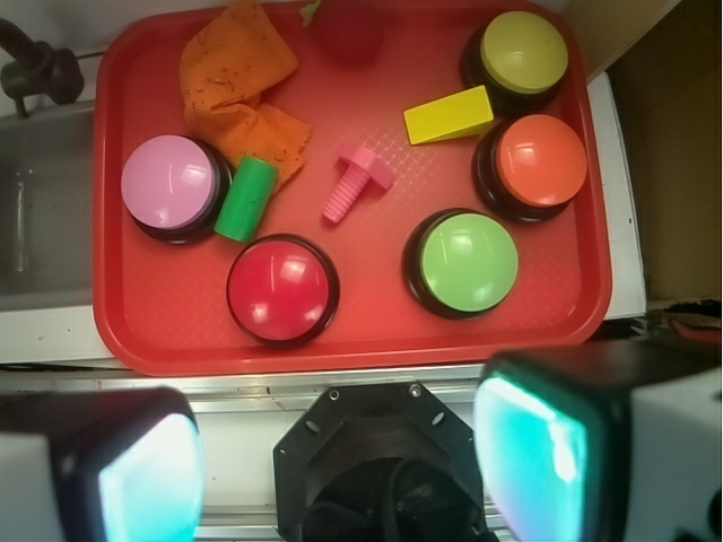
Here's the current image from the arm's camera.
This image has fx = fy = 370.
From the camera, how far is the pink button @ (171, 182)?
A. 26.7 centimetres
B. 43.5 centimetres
A
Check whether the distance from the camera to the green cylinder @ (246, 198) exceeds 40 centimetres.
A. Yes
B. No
B
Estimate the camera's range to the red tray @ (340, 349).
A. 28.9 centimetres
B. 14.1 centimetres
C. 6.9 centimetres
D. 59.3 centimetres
A
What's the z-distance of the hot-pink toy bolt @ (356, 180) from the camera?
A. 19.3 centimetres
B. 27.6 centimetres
B
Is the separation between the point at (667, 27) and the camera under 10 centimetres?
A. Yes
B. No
B
